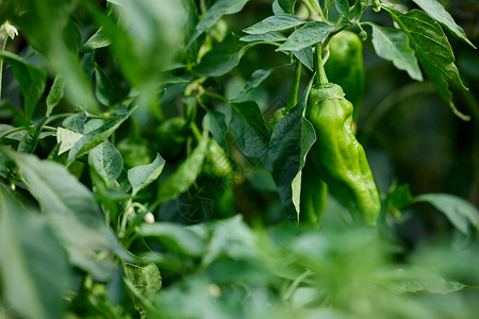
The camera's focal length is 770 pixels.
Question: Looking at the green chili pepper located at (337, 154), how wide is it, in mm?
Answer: My estimate is 41 mm.

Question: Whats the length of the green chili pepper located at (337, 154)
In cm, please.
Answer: 12.9 cm end to end.

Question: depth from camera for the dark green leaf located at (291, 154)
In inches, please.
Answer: The camera is 20.5 in from the dark green leaf located at (291, 154).

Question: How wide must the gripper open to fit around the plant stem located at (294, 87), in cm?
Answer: About 0.6 cm across.

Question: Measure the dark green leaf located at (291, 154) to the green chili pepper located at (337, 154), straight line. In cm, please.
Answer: I get 4.6 cm.

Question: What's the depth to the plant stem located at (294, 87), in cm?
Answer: Approximately 55.7 cm.

